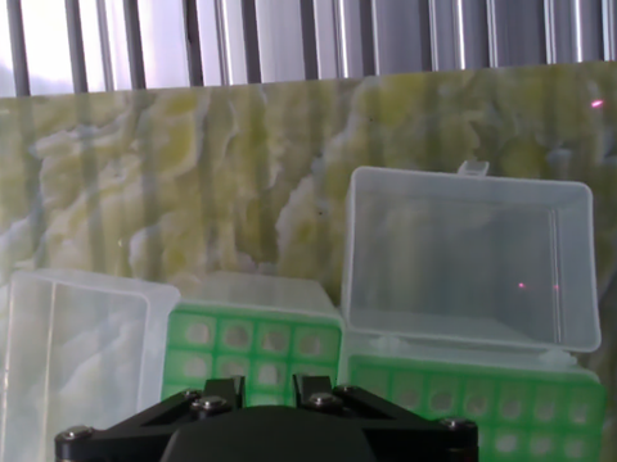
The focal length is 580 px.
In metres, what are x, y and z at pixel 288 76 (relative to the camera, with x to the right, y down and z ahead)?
(-0.014, -0.107, 0.401)

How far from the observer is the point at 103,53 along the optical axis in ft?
1.289

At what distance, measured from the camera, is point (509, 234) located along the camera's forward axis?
410mm

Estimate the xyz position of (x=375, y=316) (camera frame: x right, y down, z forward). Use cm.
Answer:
(4.7, 6.0, 41.2)

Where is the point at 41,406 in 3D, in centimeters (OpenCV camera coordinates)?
(-19.0, 12.5, 40.7)

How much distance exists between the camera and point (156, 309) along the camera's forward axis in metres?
0.277

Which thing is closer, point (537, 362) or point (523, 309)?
point (537, 362)

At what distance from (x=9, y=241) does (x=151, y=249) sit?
0.099 m

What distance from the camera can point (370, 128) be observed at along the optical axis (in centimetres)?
40.4

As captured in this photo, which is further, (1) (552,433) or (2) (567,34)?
(2) (567,34)

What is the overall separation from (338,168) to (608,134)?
18.7cm

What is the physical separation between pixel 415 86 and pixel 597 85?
0.406 feet

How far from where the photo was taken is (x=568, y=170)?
1.356 ft

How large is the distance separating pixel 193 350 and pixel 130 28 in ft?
0.784

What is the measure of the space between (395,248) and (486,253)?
6.3cm

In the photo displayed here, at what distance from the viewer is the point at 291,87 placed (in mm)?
399

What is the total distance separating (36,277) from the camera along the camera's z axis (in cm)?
40.0

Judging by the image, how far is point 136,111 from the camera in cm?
39.4

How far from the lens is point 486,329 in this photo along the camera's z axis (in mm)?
400

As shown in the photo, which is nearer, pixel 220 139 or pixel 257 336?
pixel 257 336

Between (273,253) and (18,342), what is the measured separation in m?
0.191
